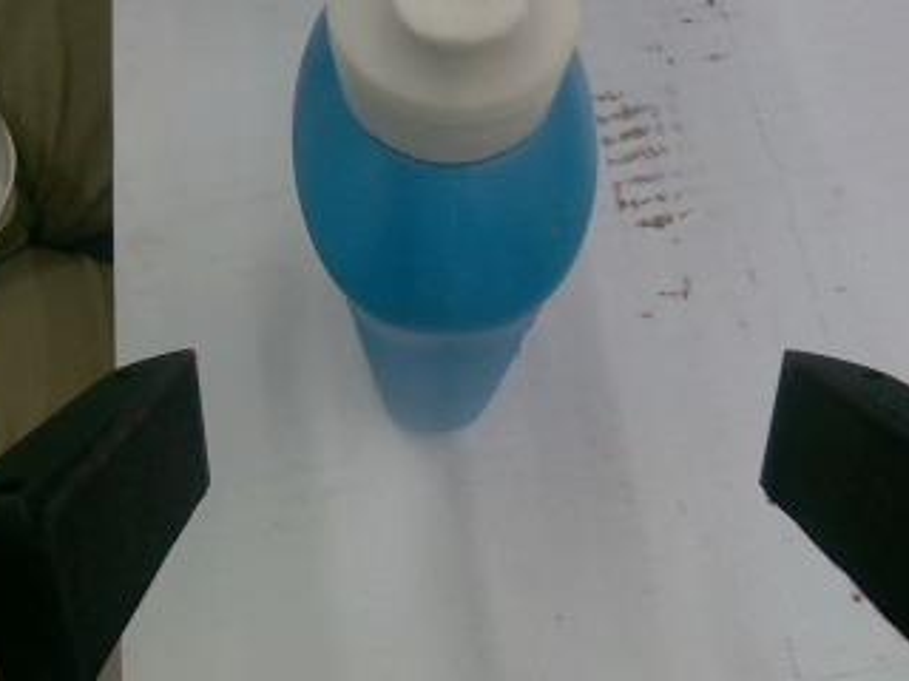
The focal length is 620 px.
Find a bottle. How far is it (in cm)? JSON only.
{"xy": [444, 148], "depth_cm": 8.3}
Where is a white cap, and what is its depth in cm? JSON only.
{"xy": [453, 63], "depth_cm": 6.8}
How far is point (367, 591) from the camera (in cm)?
23.6
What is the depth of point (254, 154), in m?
0.282
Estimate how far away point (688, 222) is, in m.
0.276
